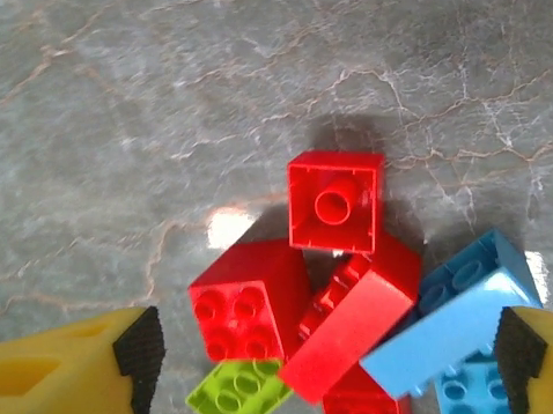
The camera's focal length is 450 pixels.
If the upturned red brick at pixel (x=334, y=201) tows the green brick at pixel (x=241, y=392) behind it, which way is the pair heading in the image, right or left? Right
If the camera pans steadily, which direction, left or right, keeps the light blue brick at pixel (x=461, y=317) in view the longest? Right
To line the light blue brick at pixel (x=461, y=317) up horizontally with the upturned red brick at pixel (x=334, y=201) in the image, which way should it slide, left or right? Left
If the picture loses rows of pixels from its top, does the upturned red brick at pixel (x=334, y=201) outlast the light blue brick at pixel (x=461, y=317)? No
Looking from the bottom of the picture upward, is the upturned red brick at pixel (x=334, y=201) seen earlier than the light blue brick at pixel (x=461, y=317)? No
